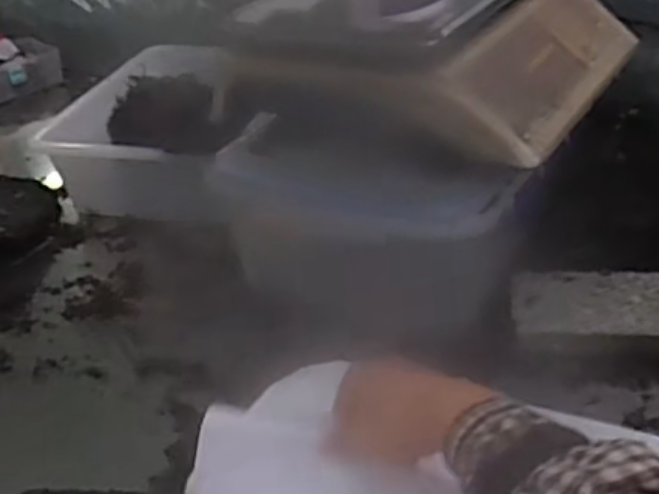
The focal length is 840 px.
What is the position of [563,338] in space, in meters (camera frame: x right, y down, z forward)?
(0.205, 0.080, 0.742)

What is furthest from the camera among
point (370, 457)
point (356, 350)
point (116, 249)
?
point (116, 249)

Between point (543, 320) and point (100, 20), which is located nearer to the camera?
point (543, 320)

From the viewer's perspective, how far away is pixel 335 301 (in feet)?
2.677

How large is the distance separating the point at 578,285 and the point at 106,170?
580 millimetres

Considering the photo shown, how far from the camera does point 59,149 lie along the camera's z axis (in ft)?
3.384

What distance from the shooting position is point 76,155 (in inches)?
40.36

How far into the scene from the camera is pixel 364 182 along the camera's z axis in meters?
0.794

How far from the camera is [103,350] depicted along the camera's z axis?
0.858m

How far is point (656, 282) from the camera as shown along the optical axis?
80.5 centimetres

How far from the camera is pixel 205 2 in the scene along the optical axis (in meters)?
1.312

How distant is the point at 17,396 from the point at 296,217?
31.9 cm

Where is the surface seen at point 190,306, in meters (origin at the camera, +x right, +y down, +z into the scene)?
(-0.149, 0.064, 0.899)

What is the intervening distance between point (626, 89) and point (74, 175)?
667 millimetres

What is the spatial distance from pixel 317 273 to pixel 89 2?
87.7cm

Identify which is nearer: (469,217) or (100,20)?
(469,217)

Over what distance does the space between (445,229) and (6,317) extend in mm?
484

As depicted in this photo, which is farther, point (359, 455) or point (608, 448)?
point (359, 455)

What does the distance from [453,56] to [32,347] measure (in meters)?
0.510

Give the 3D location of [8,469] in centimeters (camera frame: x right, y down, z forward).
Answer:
(-28.0, 19.4, 72.7)

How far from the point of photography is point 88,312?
0.908 meters

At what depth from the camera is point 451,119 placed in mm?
729

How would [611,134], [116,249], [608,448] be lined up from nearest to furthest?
[608,448] → [611,134] → [116,249]
